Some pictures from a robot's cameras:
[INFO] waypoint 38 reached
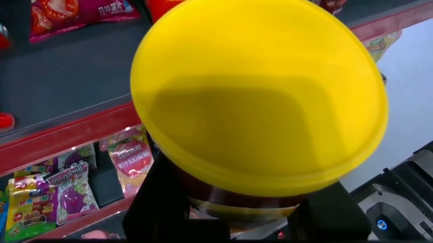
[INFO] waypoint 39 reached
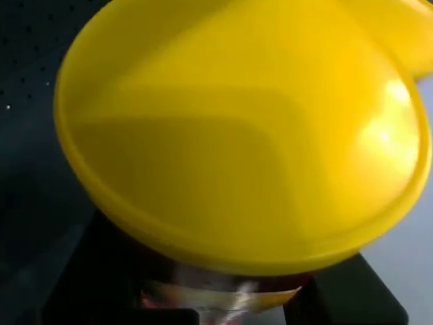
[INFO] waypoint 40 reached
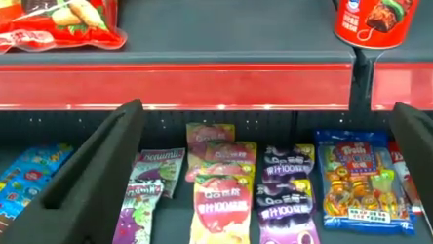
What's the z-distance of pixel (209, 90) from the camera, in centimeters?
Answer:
approx. 27.2 centimetres
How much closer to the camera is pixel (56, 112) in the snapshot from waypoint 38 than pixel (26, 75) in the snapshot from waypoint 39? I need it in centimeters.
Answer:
5.4 centimetres
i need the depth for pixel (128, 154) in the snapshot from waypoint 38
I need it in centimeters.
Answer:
approx. 64.4 centimetres
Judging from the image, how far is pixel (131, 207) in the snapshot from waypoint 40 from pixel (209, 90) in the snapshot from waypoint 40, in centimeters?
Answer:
approx. 42.7 centimetres
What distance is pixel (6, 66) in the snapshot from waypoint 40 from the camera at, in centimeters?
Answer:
approx. 29.4 centimetres
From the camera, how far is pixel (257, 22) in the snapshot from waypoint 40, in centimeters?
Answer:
approx. 30.9 centimetres
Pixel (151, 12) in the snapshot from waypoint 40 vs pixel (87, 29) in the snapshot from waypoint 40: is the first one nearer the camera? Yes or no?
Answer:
no
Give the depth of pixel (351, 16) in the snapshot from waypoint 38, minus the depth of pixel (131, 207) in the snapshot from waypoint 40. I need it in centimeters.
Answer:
-23.7 centimetres
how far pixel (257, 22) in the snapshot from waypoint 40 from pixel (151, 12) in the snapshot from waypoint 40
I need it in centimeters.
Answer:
approx. 12.2 centimetres
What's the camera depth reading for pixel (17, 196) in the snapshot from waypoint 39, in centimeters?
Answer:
approx. 29.0 centimetres
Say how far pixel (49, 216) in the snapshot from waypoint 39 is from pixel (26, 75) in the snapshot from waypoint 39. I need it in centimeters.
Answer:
approx. 15.9 centimetres
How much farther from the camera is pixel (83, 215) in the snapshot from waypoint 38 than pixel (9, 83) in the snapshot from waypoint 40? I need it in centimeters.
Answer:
29.3 centimetres
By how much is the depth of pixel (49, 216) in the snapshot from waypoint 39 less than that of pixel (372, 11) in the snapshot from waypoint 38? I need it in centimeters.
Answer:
11.3 centimetres
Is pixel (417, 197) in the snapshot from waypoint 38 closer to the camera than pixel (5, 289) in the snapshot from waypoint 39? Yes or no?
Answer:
no
